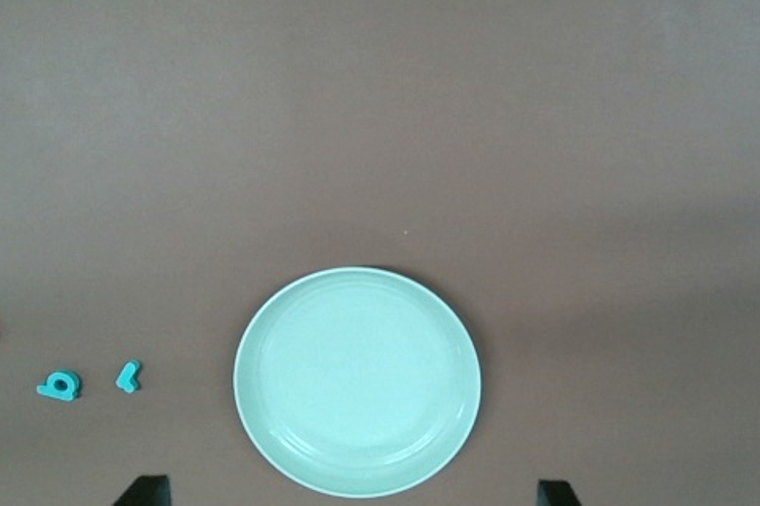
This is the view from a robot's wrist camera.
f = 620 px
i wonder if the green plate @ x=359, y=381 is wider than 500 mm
no
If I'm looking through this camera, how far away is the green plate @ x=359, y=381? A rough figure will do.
52 cm
